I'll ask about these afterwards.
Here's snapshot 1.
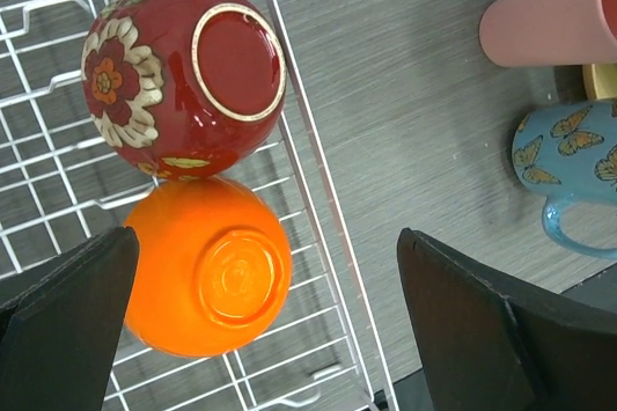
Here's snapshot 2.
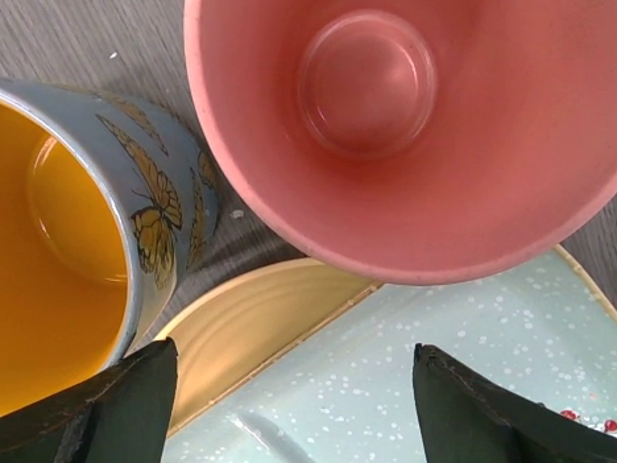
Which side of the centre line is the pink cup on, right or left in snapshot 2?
right

